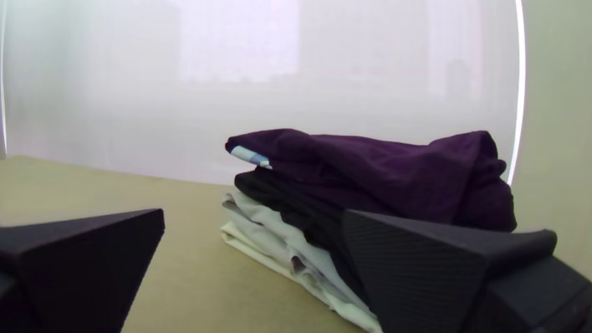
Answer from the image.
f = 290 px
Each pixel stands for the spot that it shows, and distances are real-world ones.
Prompt: Judging from the image, how far is the point at 273,178 from the point at 461,94?
Response: 56.8 cm

Prompt: Which is at less depth: the point at 391,71 or the point at 257,171?
Response: The point at 257,171

Prompt: What's the distance from my viewpoint to the point at 346,33?
Response: 60.7 cm

Prompt: So how far is the point at 257,171 from the point at 40,92?
Response: 94.3 cm

Prompt: Work out how far the point at 259,252 is from the camera's viewpoint.
Response: 33.4 cm

Prompt: how far past the point at 273,178 is the point at 40,92, depth-wise
Response: 35.9 cm

